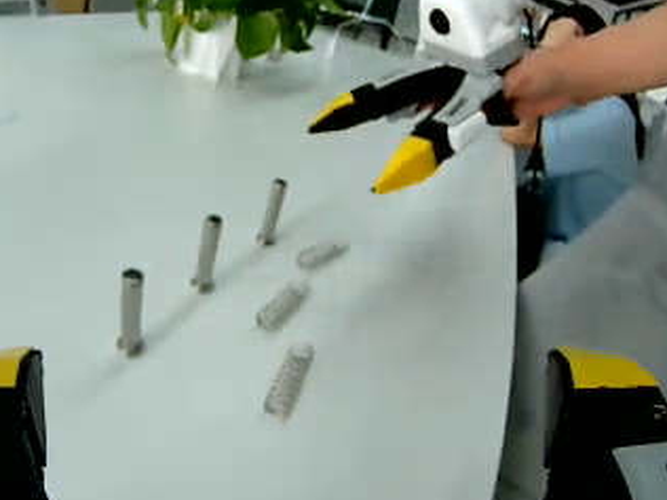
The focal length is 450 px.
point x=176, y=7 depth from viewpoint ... 25.9 inches
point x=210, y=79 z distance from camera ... 28.3 inches
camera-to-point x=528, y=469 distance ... 10.3 inches
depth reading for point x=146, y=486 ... 7.1 inches
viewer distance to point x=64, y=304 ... 9.7 inches
